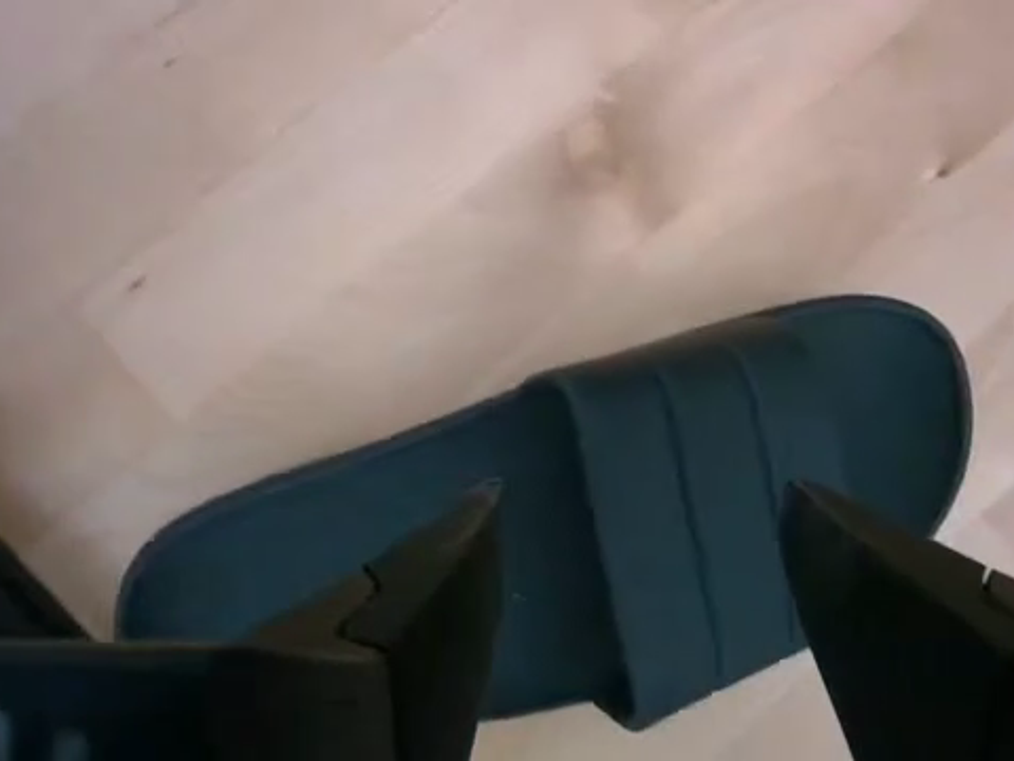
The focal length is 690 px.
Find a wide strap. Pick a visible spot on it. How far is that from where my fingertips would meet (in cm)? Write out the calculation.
Where the fingertips would meet: pixel (629, 507), depth ≈ 11.0 cm
Wide strap: pixel (702, 421), depth ≈ 15.8 cm
Ahead = object depth - fingertip depth = 15.8 - 11.0 = 4.8 cm
Right of the fingertips ≈ 2.1 cm
Down from the fingertips ≈ -1.1 cm
Total distance = √(ahead² + right² + down²) = √(4.8² + 2.1² + (-1.1)²) = 5.4 cm
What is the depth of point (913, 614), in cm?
6.9
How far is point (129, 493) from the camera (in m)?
0.197
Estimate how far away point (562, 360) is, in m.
0.214
